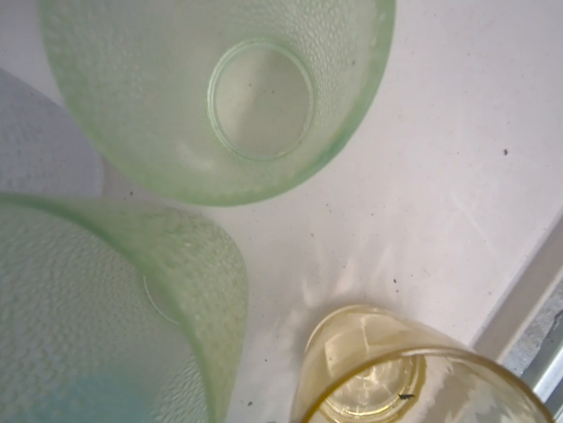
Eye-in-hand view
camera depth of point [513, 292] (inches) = 6
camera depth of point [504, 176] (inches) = 6
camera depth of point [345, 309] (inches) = 6
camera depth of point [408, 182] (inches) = 6
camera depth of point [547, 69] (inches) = 5
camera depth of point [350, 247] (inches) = 6
